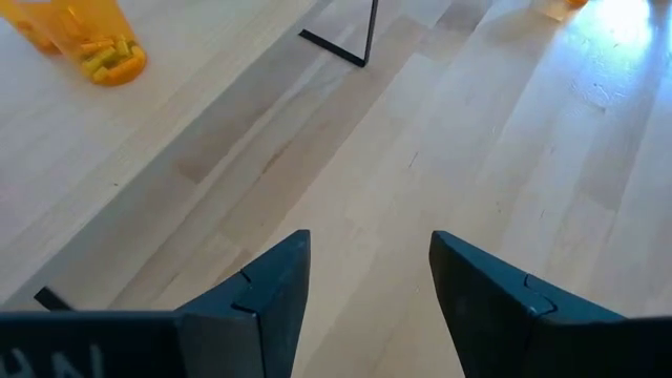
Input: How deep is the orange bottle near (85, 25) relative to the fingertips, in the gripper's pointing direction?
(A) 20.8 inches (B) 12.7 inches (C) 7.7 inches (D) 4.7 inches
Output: D
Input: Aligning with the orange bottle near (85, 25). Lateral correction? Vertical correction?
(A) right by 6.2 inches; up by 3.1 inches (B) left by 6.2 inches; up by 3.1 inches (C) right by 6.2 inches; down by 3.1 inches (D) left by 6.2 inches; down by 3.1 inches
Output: B
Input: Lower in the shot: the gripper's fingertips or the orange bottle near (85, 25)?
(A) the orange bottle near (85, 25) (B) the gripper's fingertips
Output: B
